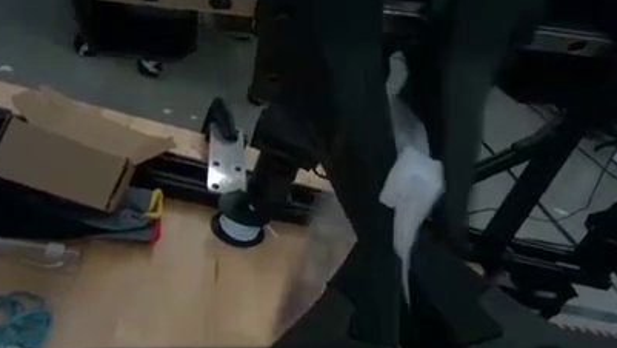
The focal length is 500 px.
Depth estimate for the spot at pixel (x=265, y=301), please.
Roughly 540 mm.
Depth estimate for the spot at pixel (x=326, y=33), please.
Roughly 128 mm.
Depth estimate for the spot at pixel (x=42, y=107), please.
Roughly 590 mm.
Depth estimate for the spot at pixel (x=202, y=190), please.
Roughly 640 mm.
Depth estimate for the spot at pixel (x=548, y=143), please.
Roughly 669 mm.
